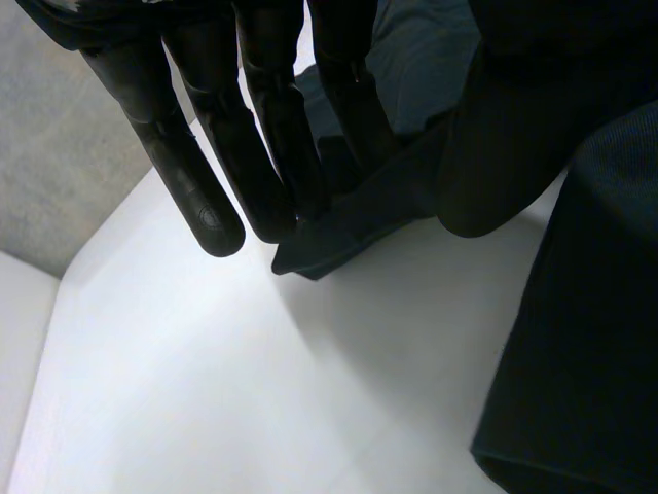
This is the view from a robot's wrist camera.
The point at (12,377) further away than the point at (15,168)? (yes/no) No
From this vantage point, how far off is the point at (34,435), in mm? Depth: 339 mm.
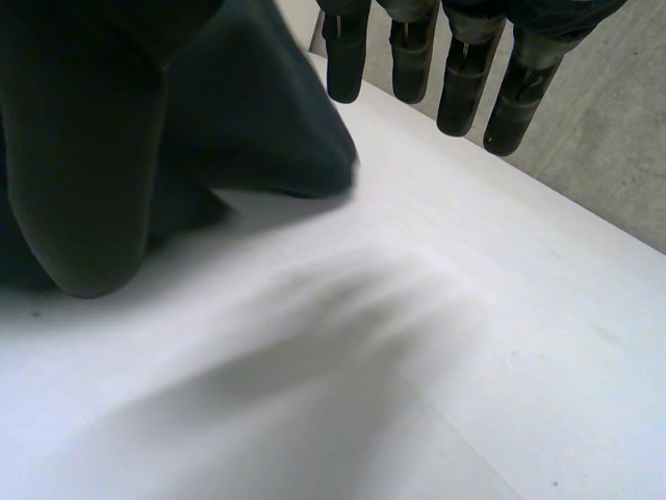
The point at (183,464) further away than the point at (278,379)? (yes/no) No
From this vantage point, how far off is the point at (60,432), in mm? Depth: 150 mm.
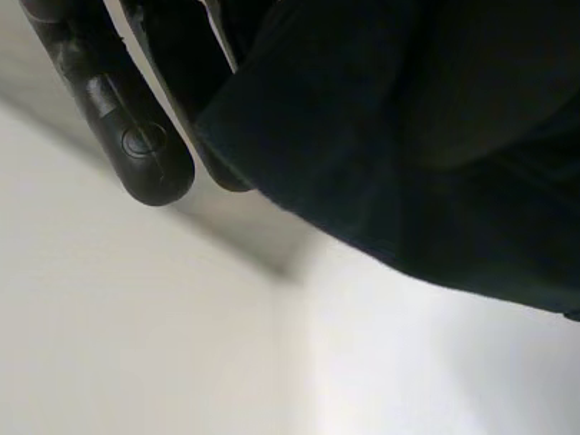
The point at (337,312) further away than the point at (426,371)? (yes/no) Yes
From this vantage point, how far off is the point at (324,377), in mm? Depth: 569 mm.
